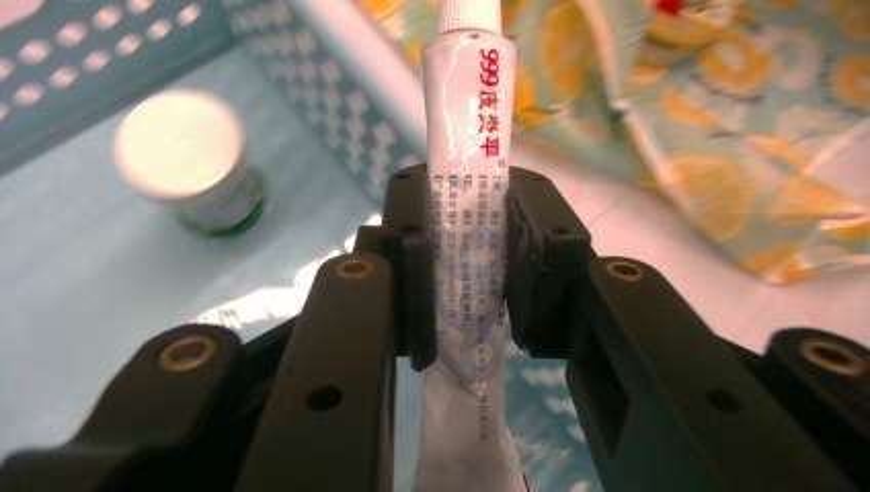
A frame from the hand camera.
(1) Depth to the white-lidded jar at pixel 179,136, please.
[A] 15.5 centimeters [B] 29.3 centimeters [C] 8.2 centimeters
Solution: [A] 15.5 centimeters
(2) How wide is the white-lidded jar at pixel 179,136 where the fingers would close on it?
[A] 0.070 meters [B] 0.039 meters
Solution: [B] 0.039 meters
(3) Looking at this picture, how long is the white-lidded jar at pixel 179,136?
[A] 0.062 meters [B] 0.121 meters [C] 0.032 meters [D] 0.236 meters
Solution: [A] 0.062 meters
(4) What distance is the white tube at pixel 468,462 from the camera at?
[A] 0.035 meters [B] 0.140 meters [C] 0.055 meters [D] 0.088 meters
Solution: [D] 0.088 meters
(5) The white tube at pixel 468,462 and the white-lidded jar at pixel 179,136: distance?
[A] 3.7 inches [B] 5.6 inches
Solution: [B] 5.6 inches
